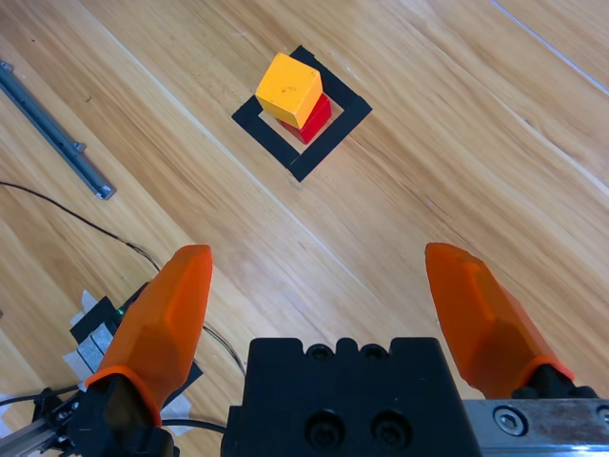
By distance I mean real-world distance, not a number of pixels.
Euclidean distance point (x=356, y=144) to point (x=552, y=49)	8.0 in.
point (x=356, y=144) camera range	14.5 in.
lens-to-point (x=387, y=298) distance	13.9 in.
